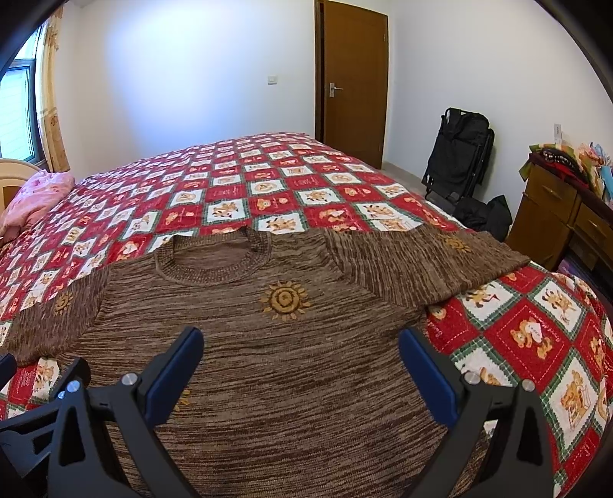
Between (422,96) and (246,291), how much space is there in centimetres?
248.8

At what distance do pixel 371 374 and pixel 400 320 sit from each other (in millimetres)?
60

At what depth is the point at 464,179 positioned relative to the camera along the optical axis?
1.36 meters

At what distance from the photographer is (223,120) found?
1.80 m

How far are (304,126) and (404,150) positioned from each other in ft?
3.66

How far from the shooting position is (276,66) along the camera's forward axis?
1634mm

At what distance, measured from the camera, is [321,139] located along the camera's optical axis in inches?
85.83

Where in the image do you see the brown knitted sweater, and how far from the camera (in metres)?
(268, 364), 0.190 metres

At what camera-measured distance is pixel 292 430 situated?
0.472 ft

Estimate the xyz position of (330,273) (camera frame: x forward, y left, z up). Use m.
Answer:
(0.267, -0.035, -0.013)

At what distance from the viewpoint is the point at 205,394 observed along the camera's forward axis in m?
0.17

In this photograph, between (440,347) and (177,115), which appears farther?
(177,115)

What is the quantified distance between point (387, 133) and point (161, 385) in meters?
3.00

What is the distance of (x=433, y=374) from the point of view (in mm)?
67

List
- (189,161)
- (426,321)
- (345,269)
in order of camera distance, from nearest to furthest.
(426,321), (345,269), (189,161)

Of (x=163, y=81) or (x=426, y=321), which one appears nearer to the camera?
(x=426, y=321)

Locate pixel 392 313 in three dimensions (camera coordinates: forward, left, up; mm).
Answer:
(212, -90, -50)

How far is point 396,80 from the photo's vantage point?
1856 mm
